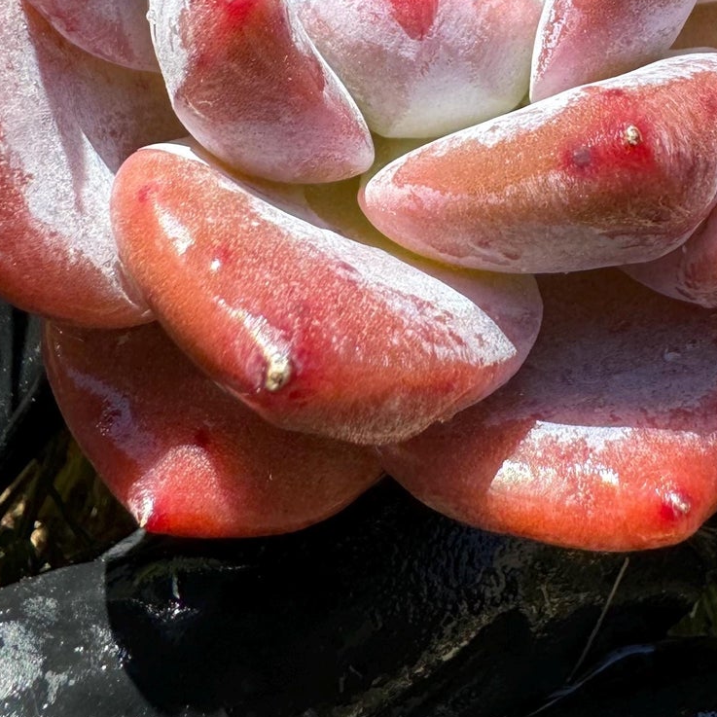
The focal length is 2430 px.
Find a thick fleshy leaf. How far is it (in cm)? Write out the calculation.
Position in the image: (310, 306)
Opposite edges: (112, 214), (496, 386)
Apparent size = sqrt((496 - 112)^2 + (386 - 214)^2) = 421 px
Physical size ≈ 2.6 cm
Depth = focal length * physical size / apparent size = 2430 * 2.6 / 421 = 15.0 cm
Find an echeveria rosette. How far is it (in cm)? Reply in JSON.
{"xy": [430, 9], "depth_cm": 15.4}
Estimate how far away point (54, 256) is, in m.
0.156
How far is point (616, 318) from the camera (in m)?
0.167
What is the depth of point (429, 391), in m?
0.150
